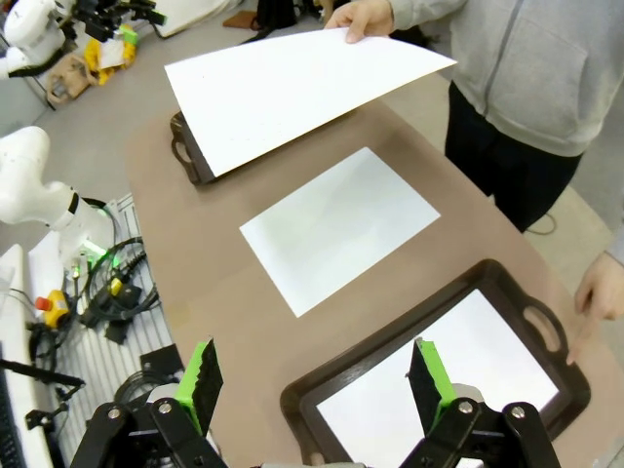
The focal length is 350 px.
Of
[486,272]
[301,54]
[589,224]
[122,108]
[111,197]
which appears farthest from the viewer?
[122,108]

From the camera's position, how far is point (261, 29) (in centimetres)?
271.0

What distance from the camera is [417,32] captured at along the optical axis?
209.5 centimetres

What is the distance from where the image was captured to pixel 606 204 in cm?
141.6

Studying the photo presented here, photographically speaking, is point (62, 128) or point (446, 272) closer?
point (446, 272)

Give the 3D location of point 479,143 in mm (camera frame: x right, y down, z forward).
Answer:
(374, -230, 724)

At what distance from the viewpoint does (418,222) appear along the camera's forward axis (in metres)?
0.582

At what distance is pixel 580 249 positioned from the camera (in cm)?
135.2

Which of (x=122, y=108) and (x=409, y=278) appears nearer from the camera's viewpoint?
(x=409, y=278)

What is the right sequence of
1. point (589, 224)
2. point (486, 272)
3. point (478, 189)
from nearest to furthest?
point (486, 272) → point (478, 189) → point (589, 224)

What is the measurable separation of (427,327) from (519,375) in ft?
0.532

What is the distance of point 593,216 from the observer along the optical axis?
140.4cm

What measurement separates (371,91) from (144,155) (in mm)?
670

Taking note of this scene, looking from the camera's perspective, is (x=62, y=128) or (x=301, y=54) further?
(x=62, y=128)

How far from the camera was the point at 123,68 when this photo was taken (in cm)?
304.5

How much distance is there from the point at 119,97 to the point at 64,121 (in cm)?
79.0

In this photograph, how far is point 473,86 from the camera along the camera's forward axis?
602 mm

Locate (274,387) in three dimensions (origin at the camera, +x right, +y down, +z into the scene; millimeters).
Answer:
(-61, 215, 499)

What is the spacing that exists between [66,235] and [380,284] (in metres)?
0.775

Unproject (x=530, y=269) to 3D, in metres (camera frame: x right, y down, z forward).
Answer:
(0.352, 0.041, 0.502)

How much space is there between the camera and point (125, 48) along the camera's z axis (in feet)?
9.621

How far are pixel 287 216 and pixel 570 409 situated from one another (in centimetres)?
57.7

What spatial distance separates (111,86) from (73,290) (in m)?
3.073
